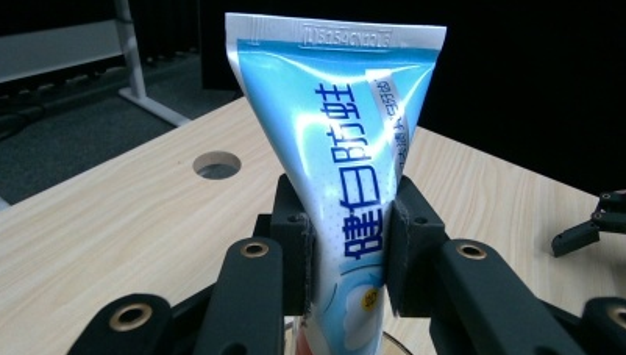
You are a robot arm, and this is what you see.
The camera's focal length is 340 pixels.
Q: What's the camera depth reading for the tube at 341,133?
a. 40 millimeters
b. 86 millimeters
A: b
Q: Which is more close to camera, the spot at pixel 194,191 or the spot at pixel 394,147?
a. the spot at pixel 194,191
b. the spot at pixel 394,147
A: b
Q: The spot at pixel 161,171 — depth?
a. 240 millimeters
b. 341 millimeters
A: b
Q: The spot at pixel 353,227: more than 100 millimeters from the lens or not?
a. No
b. Yes
A: a
Q: Please verify whether the lens is less than 3000 millimeters from the spot at pixel 30,157.
a. No
b. Yes
A: b
Q: How far into the scene is the spot at pixel 291,197, counting from the camera?
a. 88 millimeters
b. 49 millimeters
c. 27 millimeters
d. 15 millimeters
A: a
Q: Taking depth into account, what's the distance between the spot at pixel 480,269 and the tube at 341,133?
a. 87 millimeters
b. 44 millimeters
c. 61 millimeters
A: b
